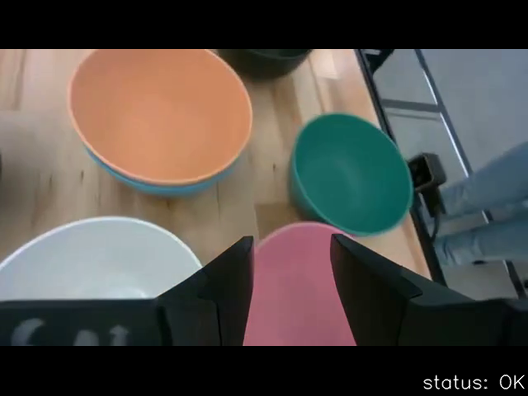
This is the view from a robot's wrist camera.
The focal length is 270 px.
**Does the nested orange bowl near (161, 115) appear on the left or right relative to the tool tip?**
left

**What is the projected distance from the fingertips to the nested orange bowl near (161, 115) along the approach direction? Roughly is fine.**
21 cm

